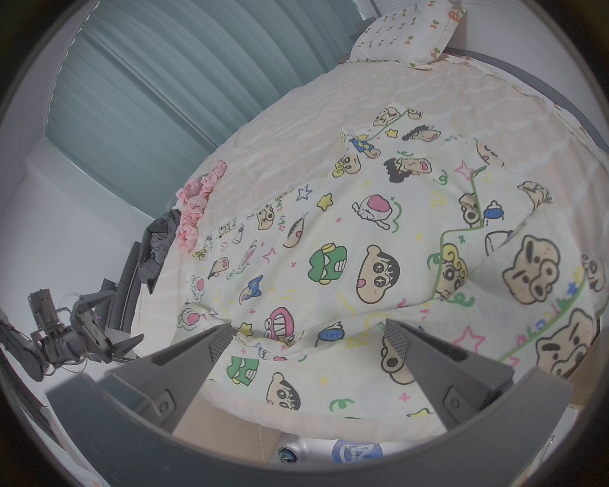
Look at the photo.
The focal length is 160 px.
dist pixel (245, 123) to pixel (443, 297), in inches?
65.9
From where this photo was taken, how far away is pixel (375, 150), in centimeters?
20.6
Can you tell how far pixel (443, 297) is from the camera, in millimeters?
100
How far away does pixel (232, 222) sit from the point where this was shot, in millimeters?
326
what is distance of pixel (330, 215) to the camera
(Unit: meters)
0.199
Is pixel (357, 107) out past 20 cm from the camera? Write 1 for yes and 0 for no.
1
